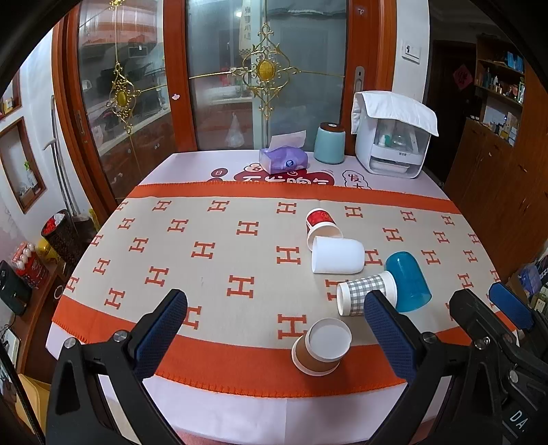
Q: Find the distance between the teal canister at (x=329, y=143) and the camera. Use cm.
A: Maybe 65.2 centimetres.
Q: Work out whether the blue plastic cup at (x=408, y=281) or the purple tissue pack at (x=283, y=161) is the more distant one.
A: The purple tissue pack is more distant.
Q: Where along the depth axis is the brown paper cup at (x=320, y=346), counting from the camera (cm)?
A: Around 20.7 centimetres.
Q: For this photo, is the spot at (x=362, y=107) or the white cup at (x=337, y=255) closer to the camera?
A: Should be the white cup at (x=337, y=255).
